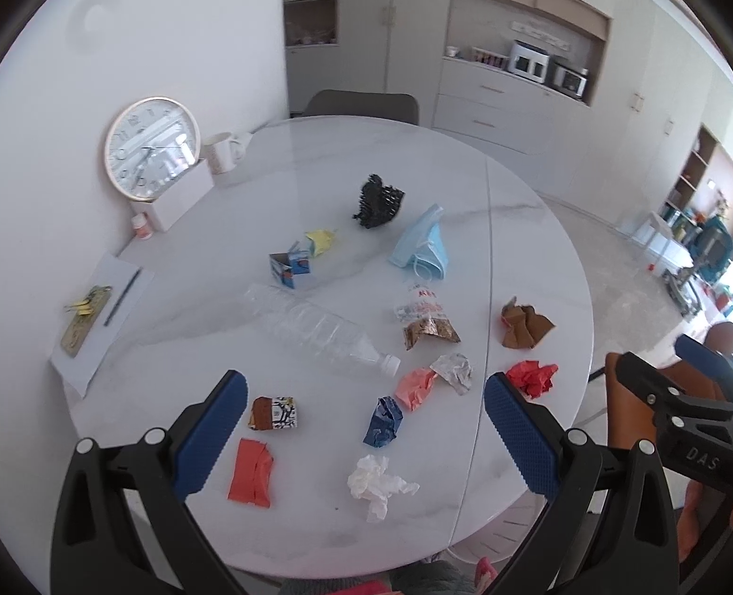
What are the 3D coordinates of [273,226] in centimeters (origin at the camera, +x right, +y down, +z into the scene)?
(-18.6, -14.4, 55.0)

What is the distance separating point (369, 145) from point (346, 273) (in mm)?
520

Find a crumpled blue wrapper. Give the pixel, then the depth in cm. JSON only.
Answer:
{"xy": [384, 422], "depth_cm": 33.3}

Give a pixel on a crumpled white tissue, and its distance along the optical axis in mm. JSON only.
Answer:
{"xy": [377, 483], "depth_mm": 292}

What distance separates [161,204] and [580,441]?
0.722 meters

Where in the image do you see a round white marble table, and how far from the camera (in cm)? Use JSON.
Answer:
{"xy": [535, 235], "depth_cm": 58.0}

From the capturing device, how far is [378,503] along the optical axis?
0.277 m

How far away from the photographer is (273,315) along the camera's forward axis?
1.374ft

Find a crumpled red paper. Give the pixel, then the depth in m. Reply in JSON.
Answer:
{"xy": [531, 377], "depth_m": 0.340}

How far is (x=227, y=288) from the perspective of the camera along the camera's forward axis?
0.454 m

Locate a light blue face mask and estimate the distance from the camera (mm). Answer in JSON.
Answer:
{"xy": [423, 244], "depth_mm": 430}

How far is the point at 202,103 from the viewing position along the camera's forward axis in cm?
59.4

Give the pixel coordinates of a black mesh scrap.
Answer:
[377,203]

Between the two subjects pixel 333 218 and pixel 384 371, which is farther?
pixel 333 218

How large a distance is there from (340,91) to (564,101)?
1722 millimetres

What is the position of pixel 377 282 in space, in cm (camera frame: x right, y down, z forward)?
(1.8, -2.5, 47.4)

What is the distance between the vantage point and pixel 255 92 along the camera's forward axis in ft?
2.602

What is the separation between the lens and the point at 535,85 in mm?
1407

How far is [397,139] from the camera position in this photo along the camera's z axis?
2.748 feet

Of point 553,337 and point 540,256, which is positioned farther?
point 540,256

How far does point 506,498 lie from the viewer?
274 millimetres

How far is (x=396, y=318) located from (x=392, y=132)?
737 millimetres

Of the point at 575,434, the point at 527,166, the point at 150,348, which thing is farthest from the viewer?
the point at 527,166
